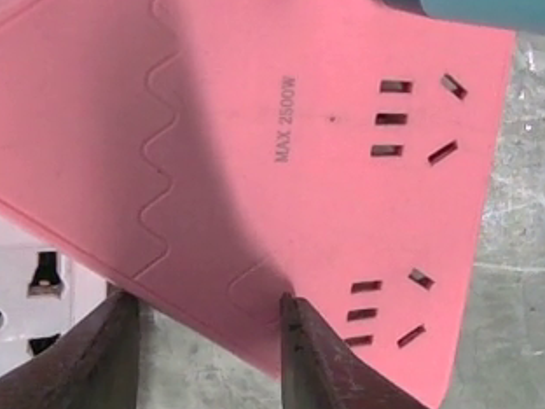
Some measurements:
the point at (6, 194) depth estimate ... 12.0cm
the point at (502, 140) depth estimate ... 19.2cm
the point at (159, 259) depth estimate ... 13.6cm
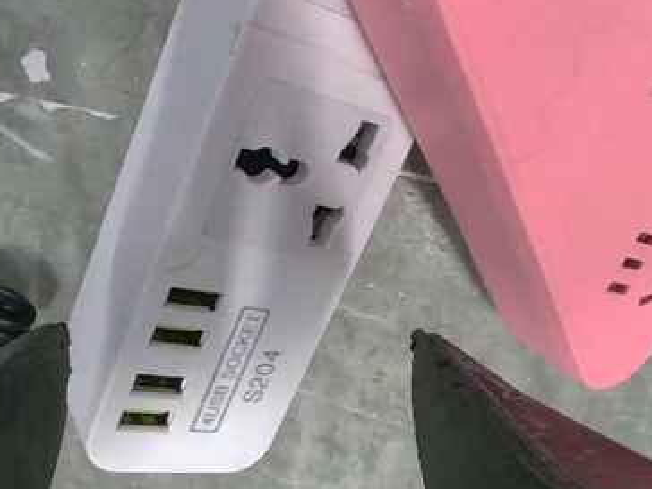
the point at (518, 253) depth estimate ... 16.5cm
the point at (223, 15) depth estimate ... 14.5cm
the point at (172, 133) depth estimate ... 15.5cm
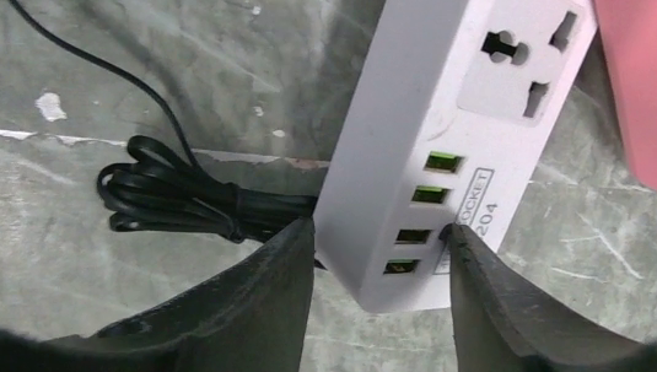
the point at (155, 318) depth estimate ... 8.5cm
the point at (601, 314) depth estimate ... 22.2cm
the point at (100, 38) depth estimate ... 14.7cm
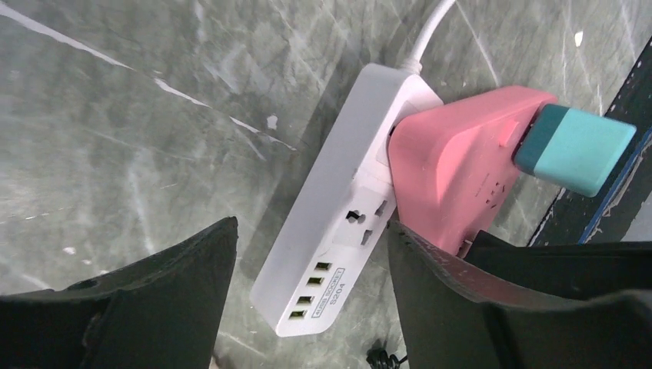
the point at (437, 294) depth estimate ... 8.5cm
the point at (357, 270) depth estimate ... 20.4cm
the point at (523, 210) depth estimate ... 28.5cm
